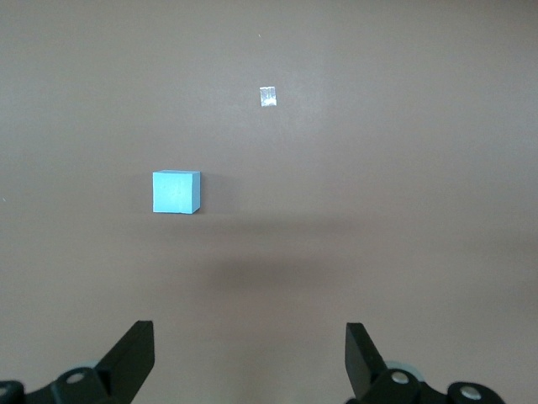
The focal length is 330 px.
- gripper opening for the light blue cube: 2.8 in
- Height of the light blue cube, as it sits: 2.1 in
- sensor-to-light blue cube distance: 19.5 in
